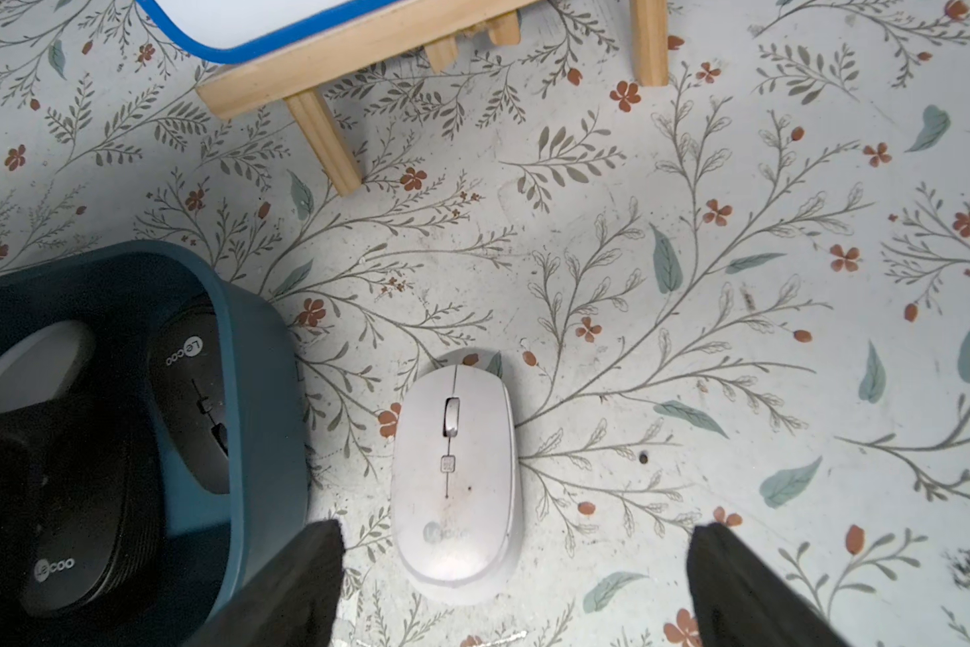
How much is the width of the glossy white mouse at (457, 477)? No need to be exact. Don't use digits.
six centimetres
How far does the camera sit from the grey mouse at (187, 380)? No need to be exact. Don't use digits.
twenty-two centimetres
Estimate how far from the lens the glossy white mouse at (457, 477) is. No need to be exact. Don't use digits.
twenty centimetres
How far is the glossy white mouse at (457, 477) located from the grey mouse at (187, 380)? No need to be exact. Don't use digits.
fourteen centimetres
